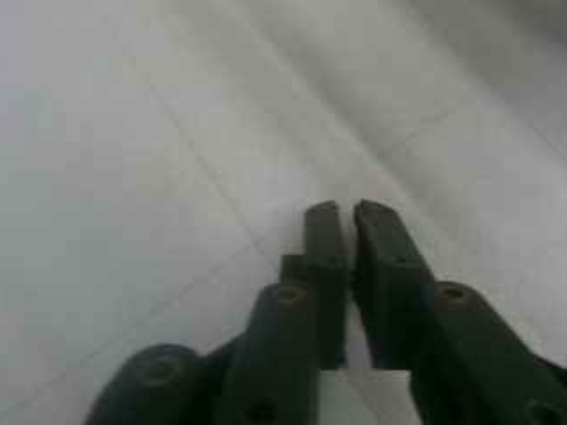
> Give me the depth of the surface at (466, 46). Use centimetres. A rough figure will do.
~13 cm
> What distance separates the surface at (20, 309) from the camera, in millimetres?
~115 mm
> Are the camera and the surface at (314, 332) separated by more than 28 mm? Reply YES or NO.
YES
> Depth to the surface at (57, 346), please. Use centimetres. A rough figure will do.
~11 cm
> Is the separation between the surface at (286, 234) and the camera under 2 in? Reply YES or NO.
NO
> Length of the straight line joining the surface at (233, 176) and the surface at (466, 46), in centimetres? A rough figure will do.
~9 cm
